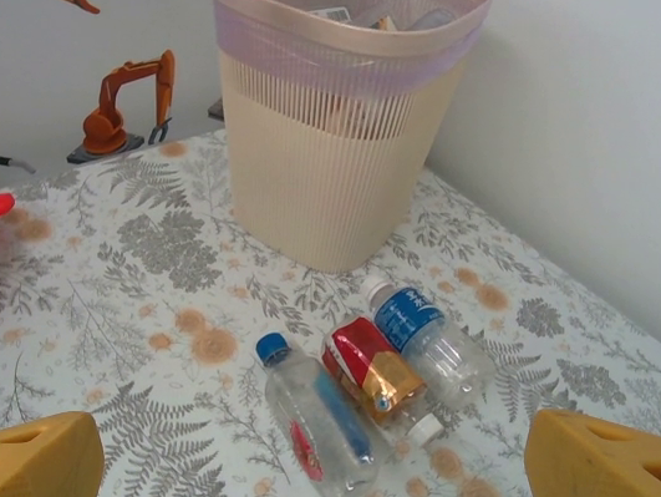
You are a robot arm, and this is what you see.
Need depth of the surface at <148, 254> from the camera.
58.6 cm.
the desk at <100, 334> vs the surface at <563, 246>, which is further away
The surface at <563, 246>.
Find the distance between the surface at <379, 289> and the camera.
53.5 cm.
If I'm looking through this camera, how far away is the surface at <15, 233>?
58.0 cm.
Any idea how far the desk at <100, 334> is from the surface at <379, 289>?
29.7 cm.
